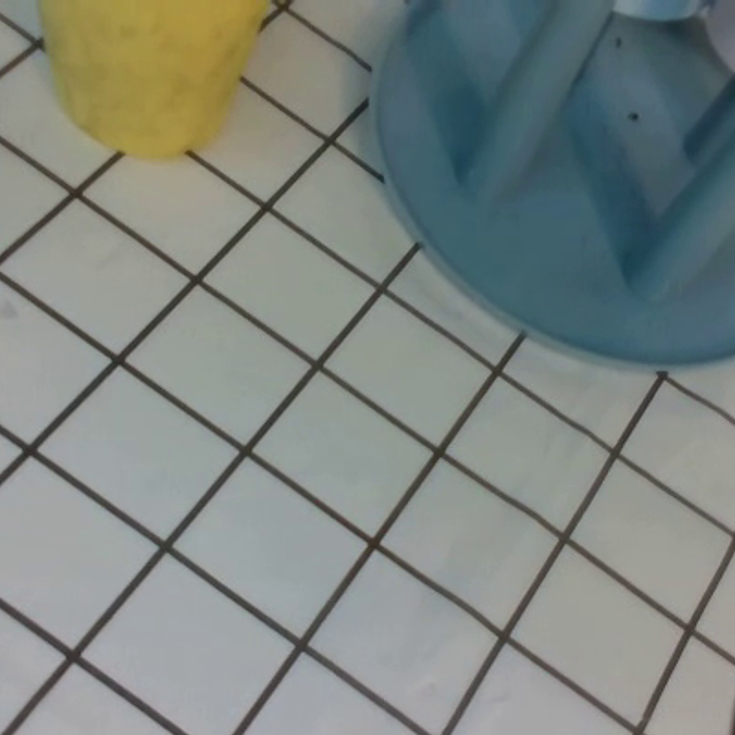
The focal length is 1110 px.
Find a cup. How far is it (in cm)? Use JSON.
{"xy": [151, 65], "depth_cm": 33.6}
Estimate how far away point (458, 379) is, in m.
0.374
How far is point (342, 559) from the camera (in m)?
0.336
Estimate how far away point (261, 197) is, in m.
0.385
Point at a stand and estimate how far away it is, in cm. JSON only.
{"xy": [612, 204], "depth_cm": 42.3}
